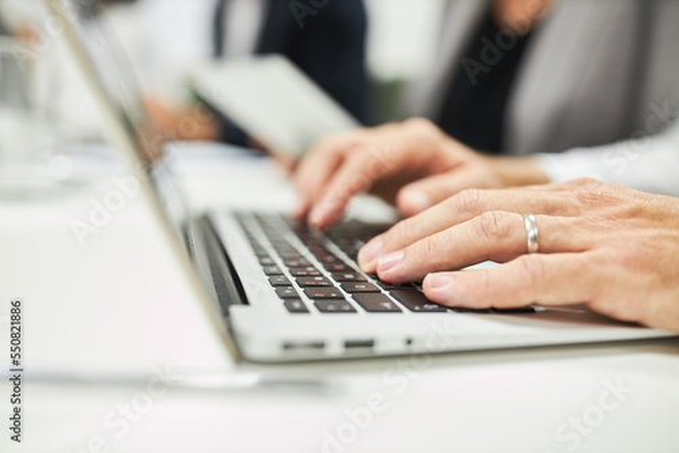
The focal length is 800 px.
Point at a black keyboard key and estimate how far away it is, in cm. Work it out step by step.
Position in the image: (417, 301)
Opposite edges: (390, 293), (444, 311)
Size in pixels = √((444 − 390)² + (311 − 293)²) = 57 px
True size ≈ 2.4 cm
Depth = focal length × true size ÷ size in pixels = 800 × 2.4 ÷ 57 = 33.7 cm
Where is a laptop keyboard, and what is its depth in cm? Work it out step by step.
Position in the image: (330, 270)
Opposite edges: (235, 216), (531, 311)
Size in pixels = √((531 − 235)² + (311 − 216)²) = 311 px
True size ≈ 14.9 cm
Depth = focal length × true size ÷ size in pixels = 800 × 14.9 ÷ 311 = 38.3 cm
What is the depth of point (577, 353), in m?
0.325
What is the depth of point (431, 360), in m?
0.313
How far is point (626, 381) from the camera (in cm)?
31.3
